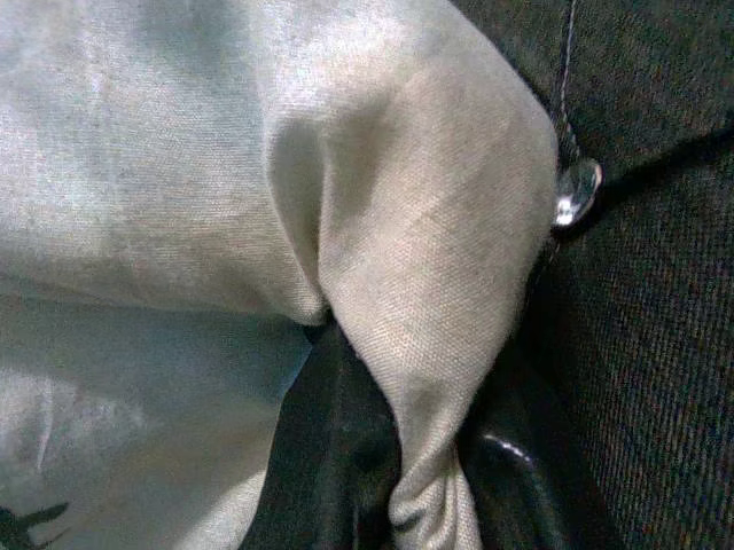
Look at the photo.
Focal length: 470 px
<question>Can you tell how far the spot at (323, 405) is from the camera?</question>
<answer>It's 6.2 cm away.</answer>
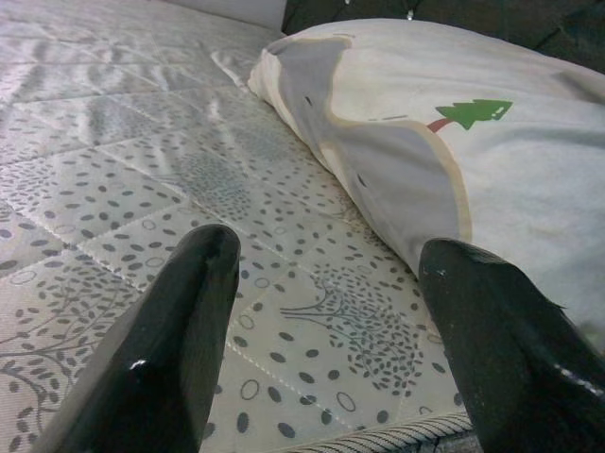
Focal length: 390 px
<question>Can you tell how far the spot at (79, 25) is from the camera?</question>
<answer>It's 67.4 cm away.</answer>
